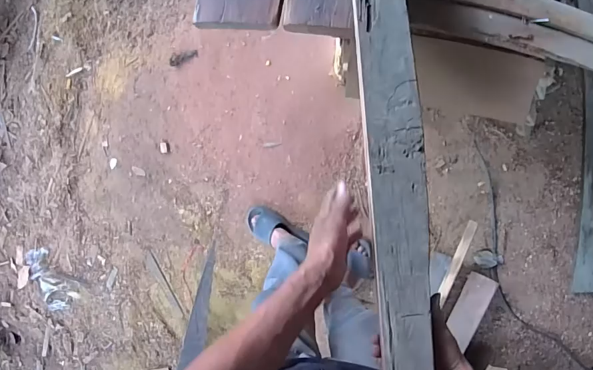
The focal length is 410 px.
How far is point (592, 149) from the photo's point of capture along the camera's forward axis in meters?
1.236

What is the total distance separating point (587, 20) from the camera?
0.607 m

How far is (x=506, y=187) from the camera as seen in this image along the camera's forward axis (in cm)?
127.7

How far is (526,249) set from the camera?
4.223ft

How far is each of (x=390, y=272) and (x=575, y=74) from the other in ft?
4.212

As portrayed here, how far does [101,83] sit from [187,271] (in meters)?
0.822

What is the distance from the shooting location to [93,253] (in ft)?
4.825

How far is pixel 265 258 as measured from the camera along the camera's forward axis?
1.382 meters

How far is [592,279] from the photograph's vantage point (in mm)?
1234

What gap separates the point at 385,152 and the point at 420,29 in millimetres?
314

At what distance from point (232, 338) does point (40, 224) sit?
149.7cm

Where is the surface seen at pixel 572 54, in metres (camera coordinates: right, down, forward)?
(0.507, -0.277, 0.627)

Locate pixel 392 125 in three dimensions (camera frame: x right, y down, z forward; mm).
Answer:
(123, -79, 521)

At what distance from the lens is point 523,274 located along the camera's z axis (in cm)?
130.1

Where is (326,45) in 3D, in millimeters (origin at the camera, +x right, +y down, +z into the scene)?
(84, -464, 1300)

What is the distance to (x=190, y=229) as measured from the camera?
1.417 metres

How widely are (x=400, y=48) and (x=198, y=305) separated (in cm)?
110.1
